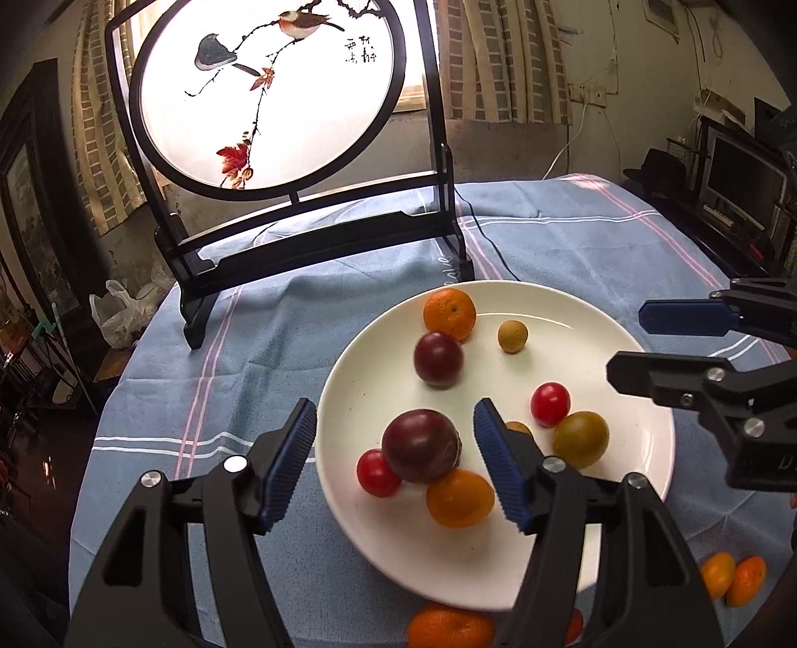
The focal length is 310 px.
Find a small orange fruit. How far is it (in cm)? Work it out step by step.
Location: (449, 311)
Endpoints: (425, 304), (475, 320)
Apparent size = √((475 - 425)² + (320 - 304)²) = 52 px
Real size ≈ 4.4 cm
Distance from the camera = focal length × real size / apparent size = 310 × 4.4 / 52 = 26.2 cm
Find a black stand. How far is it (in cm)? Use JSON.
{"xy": [200, 277], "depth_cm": 34.5}
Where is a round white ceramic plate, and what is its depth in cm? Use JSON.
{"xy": [474, 567], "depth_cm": 13.0}
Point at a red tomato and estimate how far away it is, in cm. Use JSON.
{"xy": [377, 480], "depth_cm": 16.1}
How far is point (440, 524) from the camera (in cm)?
14.1
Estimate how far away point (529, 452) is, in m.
0.081
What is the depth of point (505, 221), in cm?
42.2
